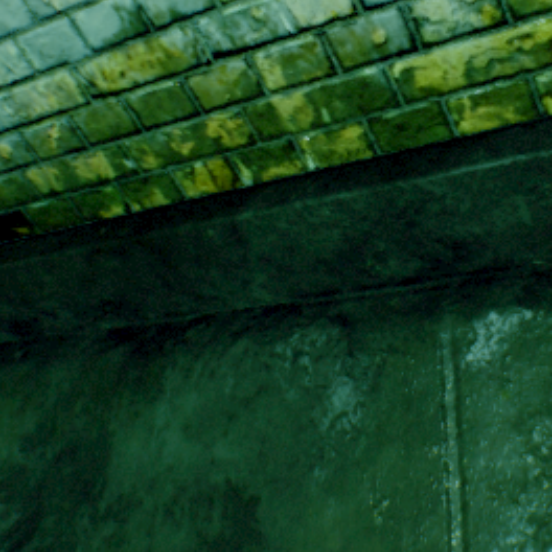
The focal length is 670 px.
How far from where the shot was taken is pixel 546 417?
3.44 feet

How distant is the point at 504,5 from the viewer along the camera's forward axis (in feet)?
3.11

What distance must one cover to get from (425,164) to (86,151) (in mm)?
771

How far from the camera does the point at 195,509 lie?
138 cm

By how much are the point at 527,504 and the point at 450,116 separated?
24.4 inches

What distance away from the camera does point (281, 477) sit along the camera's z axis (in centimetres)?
129

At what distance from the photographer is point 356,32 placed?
1072mm

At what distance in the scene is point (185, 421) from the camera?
1.46 meters

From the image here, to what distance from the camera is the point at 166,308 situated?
1608mm

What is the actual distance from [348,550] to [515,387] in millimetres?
375

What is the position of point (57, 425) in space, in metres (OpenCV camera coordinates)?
(-0.47, 0.31, 1.66)

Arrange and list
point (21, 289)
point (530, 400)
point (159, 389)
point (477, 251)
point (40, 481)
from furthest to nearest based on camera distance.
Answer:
point (21, 289) → point (40, 481) → point (159, 389) → point (477, 251) → point (530, 400)

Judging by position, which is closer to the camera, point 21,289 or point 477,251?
point 477,251

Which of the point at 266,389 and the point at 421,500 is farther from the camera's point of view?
the point at 266,389

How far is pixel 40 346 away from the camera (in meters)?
1.83

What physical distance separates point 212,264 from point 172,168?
222mm

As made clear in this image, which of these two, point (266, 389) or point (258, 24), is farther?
point (266, 389)

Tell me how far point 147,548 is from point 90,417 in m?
0.32

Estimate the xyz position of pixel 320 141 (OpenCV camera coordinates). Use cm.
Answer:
(9, -26, 126)

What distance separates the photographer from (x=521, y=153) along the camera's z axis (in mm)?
1016

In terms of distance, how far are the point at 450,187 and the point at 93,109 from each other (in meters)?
0.77

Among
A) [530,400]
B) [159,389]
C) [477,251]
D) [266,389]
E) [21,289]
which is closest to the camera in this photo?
[530,400]

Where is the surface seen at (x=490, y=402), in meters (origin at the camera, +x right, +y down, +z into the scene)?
(0.35, 0.19, 1.10)
